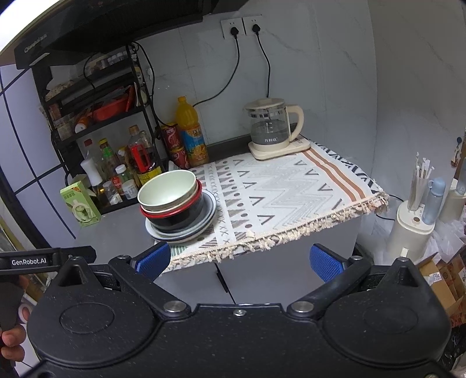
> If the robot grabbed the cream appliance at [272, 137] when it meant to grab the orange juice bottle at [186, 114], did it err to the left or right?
Right.
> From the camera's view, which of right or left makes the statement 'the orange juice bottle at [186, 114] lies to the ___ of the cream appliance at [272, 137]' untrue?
Right.
